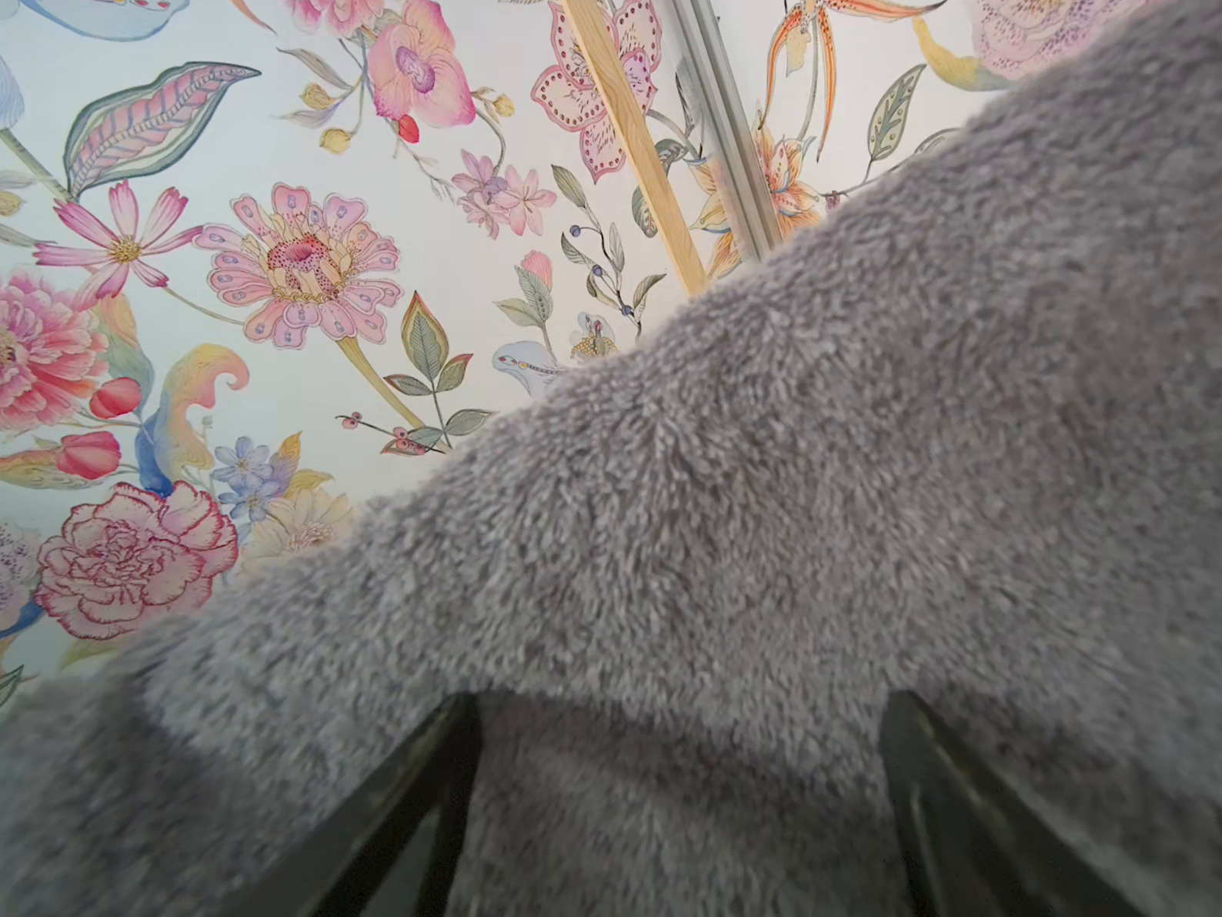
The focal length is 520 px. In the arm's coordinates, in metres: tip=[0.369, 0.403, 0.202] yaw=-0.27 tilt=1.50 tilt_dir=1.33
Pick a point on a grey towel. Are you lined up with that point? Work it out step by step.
Grey towel: pixel (1160, 453)
Where the gripper would land if lowered straight down: (681, 731)
Error right in the picture: about 0.084 m
Error up in the picture: about 0.008 m
Picture right, in the arm's axes = (cos(yaw), sin(yaw)) = (cos(-0.27), sin(-0.27)) = (0.964, -0.267)
Picture up, in the arm's axes = (-sin(yaw), cos(yaw)) = (0.267, 0.964)
Move = error right * picture right + error up * picture up = 0.084 * (0.964, -0.267) + 0.008 * (0.267, 0.964) = (0.083, -0.015) m
New position = tip + move = (0.369, 0.403) + (0.083, -0.015) = (0.452, 0.388) m
Length of the move = sqrt(0.083^2 + (-0.015)^2) = 0.084 m
Lined up (within 0.02 m)? 0.084 >= 0.02, so no
